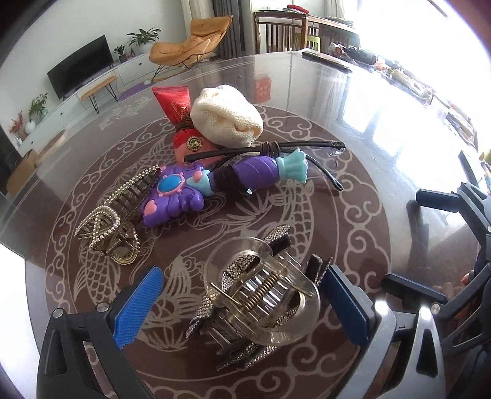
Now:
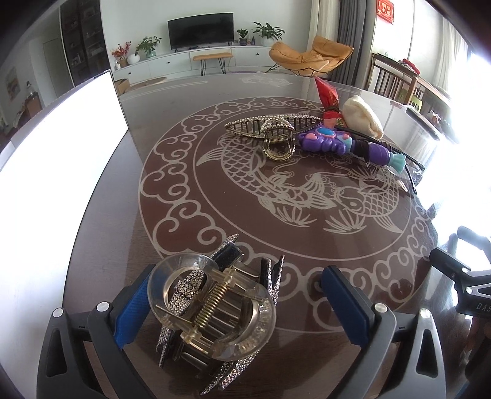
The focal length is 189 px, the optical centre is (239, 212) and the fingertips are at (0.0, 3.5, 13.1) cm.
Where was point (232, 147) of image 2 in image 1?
[90, 260]
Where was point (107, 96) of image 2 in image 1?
out of view
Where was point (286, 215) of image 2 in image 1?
[160, 341]
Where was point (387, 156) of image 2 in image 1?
[271, 170]
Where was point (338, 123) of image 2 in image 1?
[191, 146]
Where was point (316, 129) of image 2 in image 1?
[158, 186]
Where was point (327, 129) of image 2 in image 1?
[172, 176]
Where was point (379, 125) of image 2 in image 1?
[249, 119]
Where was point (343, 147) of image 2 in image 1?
[196, 198]
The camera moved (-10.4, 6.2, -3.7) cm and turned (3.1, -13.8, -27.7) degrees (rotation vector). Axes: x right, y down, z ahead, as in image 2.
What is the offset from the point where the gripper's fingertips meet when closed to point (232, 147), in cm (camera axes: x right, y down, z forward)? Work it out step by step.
Match in image 1: (90, 260)
Lens distortion: too large to triangulate
Estimated depth ≈ 19.9 cm
Right of the camera ≈ -0.8 cm
Down from the camera ≈ -7.1 cm
From the fingertips = (right, down, depth) - fingertips = (-0.8, -7.1, 19.9) - (0.0, 3.5, 13.1) = (-0.8, -10.6, 6.8) cm
Between the fingers? no
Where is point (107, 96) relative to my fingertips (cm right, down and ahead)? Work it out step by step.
Match in image 1: out of view, so can't triangulate
Estimated depth ≈ 16.9 cm
Right of the camera ≈ -17.5 cm
Down from the camera ≈ -15.4 cm
From the fingertips = (right, down, depth) - fingertips = (-17.5, -15.4, 16.9) - (0.0, 3.5, 13.1) = (-17.5, -18.9, 3.8) cm
Between the fingers? no
